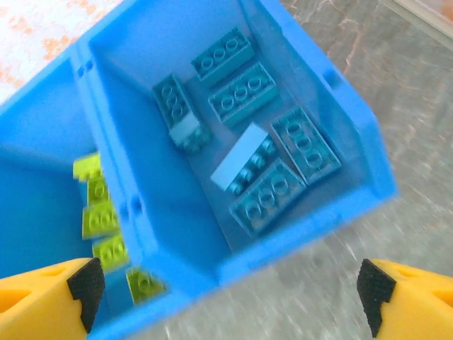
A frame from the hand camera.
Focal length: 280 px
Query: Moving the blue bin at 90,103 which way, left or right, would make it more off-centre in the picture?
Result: Left.
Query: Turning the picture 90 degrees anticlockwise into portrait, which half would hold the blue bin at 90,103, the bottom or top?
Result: Bottom.
